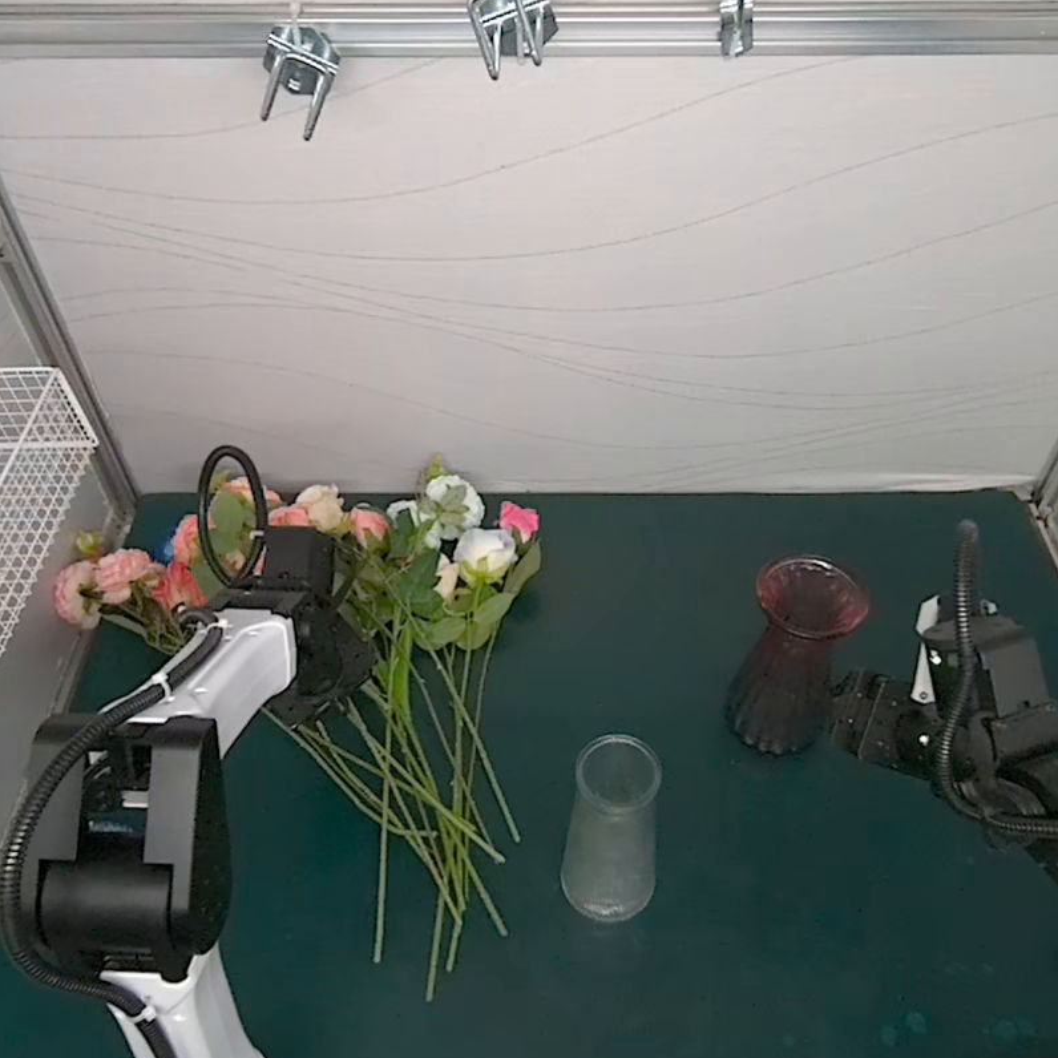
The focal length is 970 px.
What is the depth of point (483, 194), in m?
0.96
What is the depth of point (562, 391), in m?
1.16
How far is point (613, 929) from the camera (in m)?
0.89
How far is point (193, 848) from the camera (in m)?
0.50
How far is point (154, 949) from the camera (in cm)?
50.5
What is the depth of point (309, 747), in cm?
100.5
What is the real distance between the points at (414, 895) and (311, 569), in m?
0.32
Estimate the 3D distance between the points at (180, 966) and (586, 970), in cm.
45.9
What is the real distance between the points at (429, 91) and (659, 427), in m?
0.48
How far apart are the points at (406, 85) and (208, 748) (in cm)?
65.9
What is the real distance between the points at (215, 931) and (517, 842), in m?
0.44
